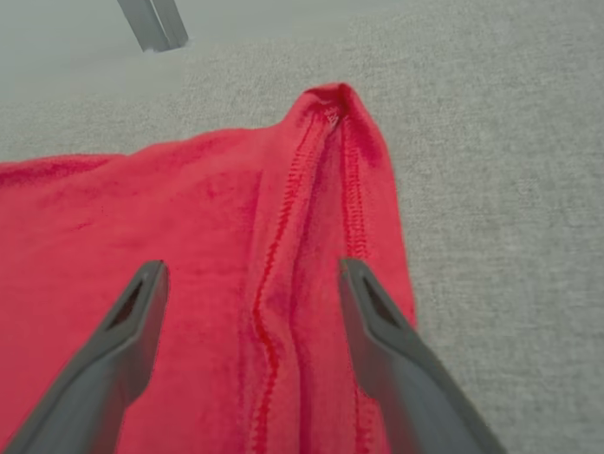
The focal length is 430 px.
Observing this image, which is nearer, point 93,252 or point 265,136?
point 93,252

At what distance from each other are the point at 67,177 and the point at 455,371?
18.0 cm

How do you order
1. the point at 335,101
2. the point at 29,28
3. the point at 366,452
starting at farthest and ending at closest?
1. the point at 29,28
2. the point at 335,101
3. the point at 366,452

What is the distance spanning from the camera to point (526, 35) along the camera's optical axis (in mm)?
216

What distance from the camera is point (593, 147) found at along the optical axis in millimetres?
162

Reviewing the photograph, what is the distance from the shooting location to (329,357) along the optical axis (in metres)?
0.121

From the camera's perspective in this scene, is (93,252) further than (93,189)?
No

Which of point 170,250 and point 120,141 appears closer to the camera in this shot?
point 170,250

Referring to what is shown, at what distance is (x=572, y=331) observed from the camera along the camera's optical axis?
0.121 metres

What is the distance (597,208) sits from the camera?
14.5 cm

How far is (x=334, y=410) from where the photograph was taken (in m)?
0.113

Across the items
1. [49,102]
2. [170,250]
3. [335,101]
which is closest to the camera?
[170,250]

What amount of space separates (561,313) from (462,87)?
0.110 m

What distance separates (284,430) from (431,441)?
50 millimetres

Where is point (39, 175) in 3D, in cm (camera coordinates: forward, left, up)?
(19.4, 12.9, 2.5)

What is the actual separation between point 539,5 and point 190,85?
18.5 centimetres

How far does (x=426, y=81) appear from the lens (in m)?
0.203

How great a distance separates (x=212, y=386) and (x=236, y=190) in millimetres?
76

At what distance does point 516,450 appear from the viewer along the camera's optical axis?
0.105 m

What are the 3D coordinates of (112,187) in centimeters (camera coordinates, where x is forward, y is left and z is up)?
(18.2, 8.5, 1.8)

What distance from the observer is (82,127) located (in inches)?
9.19

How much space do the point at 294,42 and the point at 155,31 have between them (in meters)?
0.427

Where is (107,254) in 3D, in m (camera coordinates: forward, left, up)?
(0.159, 0.076, -0.011)
